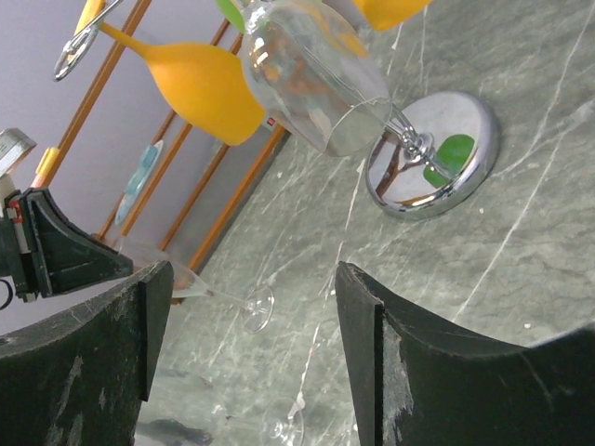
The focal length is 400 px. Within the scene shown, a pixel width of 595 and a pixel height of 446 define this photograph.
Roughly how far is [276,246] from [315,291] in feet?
0.393

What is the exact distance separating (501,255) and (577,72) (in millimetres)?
172

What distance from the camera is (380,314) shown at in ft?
0.309

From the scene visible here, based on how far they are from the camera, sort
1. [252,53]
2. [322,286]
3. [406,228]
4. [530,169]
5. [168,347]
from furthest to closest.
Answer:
[168,347] > [322,286] > [406,228] > [530,169] > [252,53]

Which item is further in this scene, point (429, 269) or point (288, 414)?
point (288, 414)

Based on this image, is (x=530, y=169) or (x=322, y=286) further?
(x=322, y=286)

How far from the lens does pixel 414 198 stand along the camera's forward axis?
410mm

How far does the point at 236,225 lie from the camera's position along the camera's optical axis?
0.694 meters

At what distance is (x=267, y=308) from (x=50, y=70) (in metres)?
0.638

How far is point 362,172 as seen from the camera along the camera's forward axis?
1.674 feet

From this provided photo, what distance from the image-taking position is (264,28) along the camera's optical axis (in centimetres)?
21.4

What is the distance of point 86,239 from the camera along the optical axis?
0.392 m

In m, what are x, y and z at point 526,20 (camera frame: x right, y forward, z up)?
(0.232, 0.422, 0.206)

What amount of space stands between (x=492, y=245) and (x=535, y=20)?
0.791 feet

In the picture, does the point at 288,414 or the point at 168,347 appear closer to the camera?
the point at 288,414

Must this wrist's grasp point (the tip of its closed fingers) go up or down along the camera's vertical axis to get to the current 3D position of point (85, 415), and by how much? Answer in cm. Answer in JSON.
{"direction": "down", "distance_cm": 2.1}

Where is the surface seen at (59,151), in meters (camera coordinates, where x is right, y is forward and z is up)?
(-0.334, 0.541, 0.100)

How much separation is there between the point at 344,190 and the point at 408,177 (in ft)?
0.372

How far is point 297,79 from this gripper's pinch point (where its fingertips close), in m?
0.124

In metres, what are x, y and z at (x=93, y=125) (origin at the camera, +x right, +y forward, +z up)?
(-0.418, 0.794, 0.199)

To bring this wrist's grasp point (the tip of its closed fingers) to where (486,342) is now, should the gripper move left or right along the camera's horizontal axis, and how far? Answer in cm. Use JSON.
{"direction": "right", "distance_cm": 5.1}

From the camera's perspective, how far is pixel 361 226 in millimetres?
473

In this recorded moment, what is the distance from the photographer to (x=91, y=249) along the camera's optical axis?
0.386 meters

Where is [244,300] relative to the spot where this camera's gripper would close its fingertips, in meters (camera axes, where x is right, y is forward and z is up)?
(-0.061, 0.434, -0.094)

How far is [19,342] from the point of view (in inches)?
2.86

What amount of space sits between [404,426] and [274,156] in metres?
0.636

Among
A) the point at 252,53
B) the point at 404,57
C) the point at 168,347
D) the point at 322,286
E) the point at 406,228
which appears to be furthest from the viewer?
the point at 168,347
